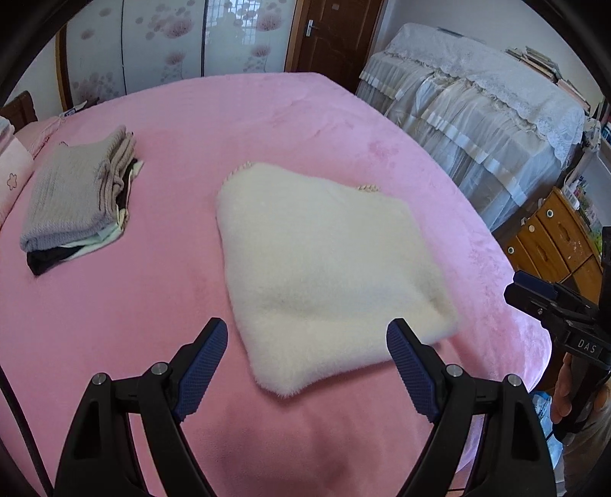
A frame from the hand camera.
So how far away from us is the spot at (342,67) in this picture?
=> 2.104 m
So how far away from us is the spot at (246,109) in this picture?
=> 0.664 m
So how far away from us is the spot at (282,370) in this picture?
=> 0.196 m
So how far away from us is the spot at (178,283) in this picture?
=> 0.293 m
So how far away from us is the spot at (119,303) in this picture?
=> 0.257 m
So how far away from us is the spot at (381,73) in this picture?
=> 1.253 m
